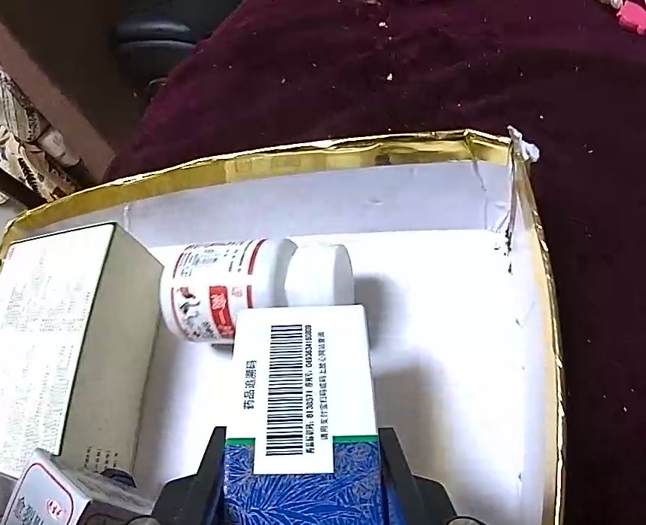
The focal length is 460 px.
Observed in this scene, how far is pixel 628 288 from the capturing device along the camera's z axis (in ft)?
0.453

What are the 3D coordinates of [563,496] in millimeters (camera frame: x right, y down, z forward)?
(55, 50, 83)

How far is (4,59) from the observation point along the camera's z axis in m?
0.850

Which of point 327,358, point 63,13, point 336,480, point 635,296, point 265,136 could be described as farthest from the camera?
point 63,13

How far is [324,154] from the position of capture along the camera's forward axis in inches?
6.16

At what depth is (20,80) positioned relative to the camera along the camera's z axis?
922mm

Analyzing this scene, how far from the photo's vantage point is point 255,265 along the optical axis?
0.142 m

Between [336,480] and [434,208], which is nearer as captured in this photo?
[336,480]

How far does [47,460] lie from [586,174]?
0.692 ft

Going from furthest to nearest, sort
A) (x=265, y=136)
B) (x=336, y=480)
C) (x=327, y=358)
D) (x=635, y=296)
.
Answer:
(x=265, y=136), (x=635, y=296), (x=327, y=358), (x=336, y=480)

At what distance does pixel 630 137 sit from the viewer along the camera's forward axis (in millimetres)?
165

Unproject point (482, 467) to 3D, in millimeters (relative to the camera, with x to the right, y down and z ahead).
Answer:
(49, 60, 124)

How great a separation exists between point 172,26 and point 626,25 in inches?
38.83

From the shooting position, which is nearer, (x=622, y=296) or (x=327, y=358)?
(x=327, y=358)

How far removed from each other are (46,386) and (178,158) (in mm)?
143

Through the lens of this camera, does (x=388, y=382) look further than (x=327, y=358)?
Yes

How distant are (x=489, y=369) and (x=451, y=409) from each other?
18 millimetres

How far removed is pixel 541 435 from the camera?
10.3 cm

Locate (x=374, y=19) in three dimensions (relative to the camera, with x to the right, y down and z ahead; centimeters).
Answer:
(3.2, -14.8, 25.2)

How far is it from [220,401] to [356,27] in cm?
21.9

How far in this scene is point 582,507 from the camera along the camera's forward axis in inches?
4.33

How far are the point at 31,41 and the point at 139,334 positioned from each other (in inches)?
40.90

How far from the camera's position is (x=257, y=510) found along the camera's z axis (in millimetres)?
84
